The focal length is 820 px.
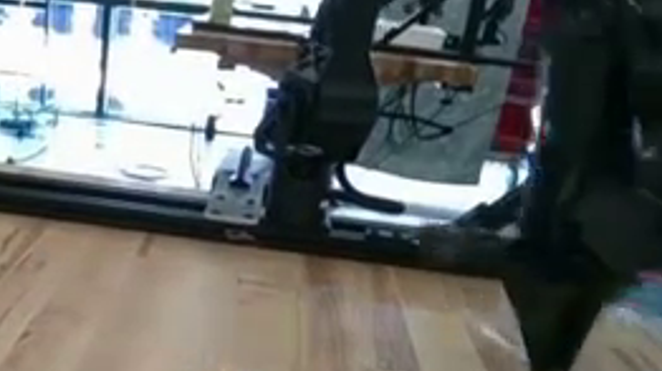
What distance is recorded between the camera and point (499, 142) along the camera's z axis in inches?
125.14

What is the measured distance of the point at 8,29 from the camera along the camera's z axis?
3792 millimetres

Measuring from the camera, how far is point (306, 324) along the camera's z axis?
2.056 ft

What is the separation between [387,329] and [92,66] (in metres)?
3.505

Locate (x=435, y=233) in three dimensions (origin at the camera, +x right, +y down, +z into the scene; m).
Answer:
(0.063, 0.031, 0.537)

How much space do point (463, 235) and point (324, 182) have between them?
0.301m

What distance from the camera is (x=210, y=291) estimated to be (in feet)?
2.170

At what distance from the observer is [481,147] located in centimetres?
317.8

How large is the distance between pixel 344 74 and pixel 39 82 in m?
3.456

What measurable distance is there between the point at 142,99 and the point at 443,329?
3.469 metres

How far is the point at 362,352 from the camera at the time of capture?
59.9 cm

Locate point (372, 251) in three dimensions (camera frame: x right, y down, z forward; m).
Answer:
(0.038, 0.065, 0.820)

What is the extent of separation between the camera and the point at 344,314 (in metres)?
0.666

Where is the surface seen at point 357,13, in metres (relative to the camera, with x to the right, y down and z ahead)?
(0.018, -0.143, 0.727)

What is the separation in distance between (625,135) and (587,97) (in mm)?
29

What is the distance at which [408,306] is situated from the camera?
70.7 cm

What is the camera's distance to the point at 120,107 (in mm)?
3947

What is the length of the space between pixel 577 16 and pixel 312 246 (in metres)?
0.378
